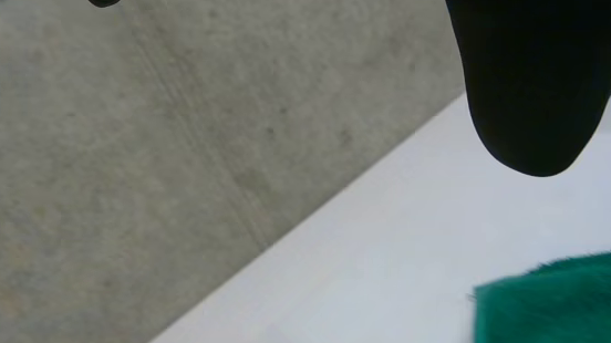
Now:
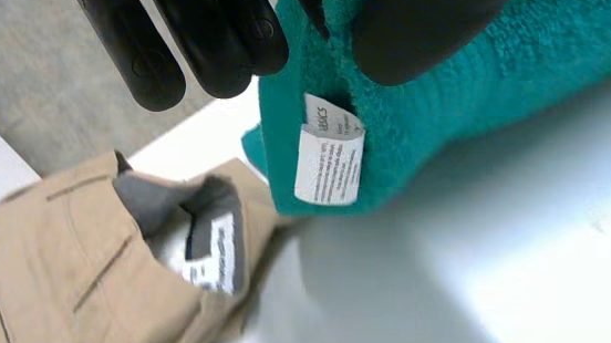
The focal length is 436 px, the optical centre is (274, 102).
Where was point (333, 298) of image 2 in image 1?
out of view
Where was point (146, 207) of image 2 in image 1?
out of view
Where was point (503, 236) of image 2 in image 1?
out of view
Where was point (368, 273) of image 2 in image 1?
out of view
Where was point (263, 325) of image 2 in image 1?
out of view
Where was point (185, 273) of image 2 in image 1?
out of view
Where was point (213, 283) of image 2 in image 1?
out of view
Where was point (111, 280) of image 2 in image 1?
out of view
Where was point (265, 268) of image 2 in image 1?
out of view
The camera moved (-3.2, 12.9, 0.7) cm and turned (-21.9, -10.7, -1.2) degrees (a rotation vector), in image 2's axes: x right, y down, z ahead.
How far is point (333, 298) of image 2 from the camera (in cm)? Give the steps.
Same point in image 1: out of view, so can't triangulate
Depth ≈ 23.1 cm
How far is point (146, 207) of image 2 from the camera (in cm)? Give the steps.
Same point in image 1: out of view, so can't triangulate
Depth ≈ 27.7 cm
